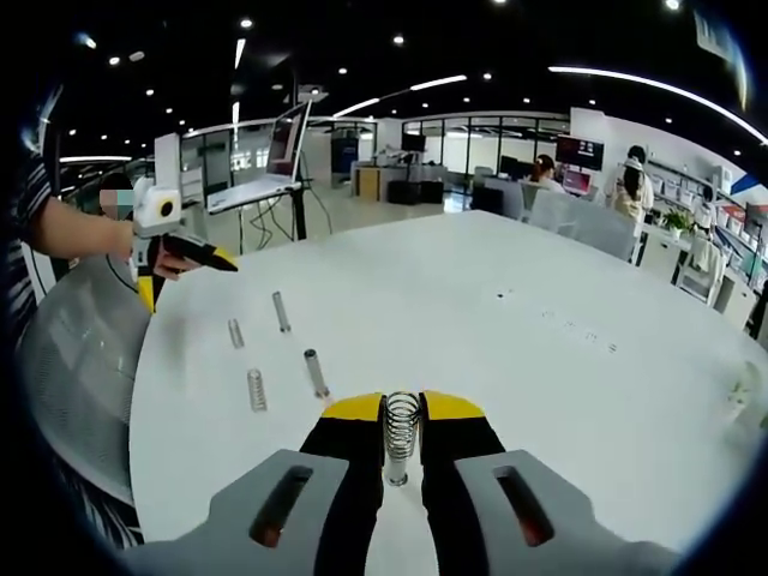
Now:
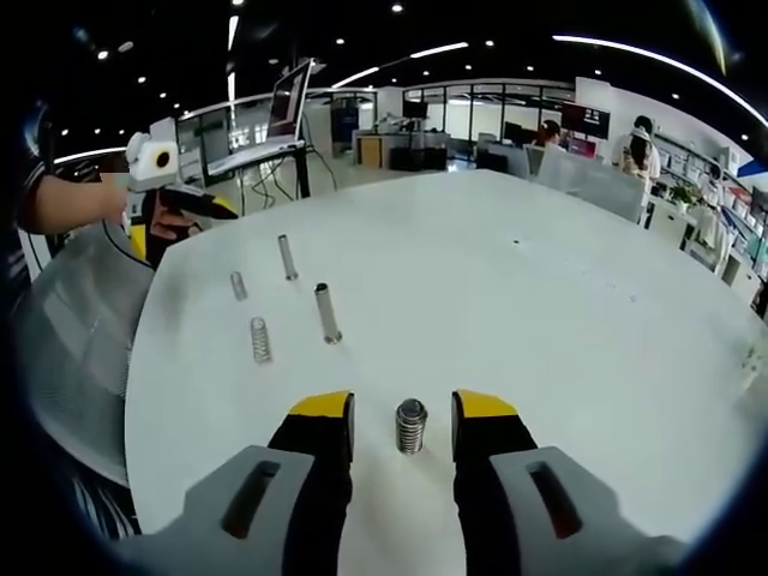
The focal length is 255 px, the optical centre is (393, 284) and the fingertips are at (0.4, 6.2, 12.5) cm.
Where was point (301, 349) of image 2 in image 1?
[293, 401]
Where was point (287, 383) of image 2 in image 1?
[280, 430]
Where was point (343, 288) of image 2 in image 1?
[332, 345]
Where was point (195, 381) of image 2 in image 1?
[196, 421]
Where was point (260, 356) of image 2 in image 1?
[257, 404]
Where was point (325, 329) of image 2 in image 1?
[315, 385]
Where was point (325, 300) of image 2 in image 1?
[314, 364]
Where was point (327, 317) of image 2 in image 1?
[316, 377]
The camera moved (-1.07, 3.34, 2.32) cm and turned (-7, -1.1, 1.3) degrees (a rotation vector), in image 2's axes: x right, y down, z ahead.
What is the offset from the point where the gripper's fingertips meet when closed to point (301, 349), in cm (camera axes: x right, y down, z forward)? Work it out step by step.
In image 1: (293, 401)
Lens distortion: too large to triangulate
Estimated depth ≈ 21.2 cm
Right of the camera ≈ -8.1 cm
Down from the camera ≈ 5.8 cm
From the fingertips = (right, down, depth) − fingertips = (-8.1, 5.8, 21.2) − (0.4, 6.2, 12.5) = (-8.5, -0.4, 8.7) cm
Between the fingers? no
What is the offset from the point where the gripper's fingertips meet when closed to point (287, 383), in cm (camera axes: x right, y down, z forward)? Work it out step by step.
In image 1: (280, 430)
Lens distortion: too large to triangulate
Estimated depth ≈ 18.1 cm
Right of the camera ≈ -8.5 cm
Down from the camera ≈ 8.0 cm
From the fingertips = (right, down, depth) − fingertips = (-8.5, 8.0, 18.1) − (0.4, 6.2, 12.5) = (-8.9, 1.8, 5.6) cm
Between the fingers? no
